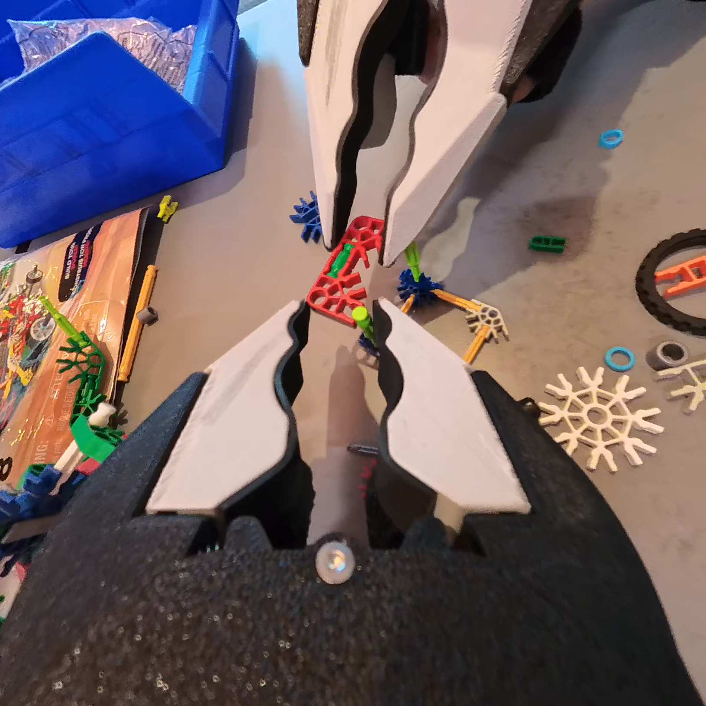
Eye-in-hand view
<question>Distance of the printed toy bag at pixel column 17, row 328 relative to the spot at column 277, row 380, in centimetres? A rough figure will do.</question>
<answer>Looks like 31 cm.</answer>
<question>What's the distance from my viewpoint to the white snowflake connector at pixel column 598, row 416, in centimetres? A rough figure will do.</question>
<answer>The white snowflake connector at pixel column 598, row 416 sits about 14 cm away.</answer>
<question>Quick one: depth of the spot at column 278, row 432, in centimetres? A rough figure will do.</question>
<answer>The depth is 8 cm.</answer>
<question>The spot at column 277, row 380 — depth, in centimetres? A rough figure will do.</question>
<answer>I'd say 9 cm.</answer>
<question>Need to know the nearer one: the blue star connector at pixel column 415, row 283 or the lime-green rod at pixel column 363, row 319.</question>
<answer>The lime-green rod is closer.</answer>
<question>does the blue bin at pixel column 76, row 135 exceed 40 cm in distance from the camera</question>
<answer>no</answer>
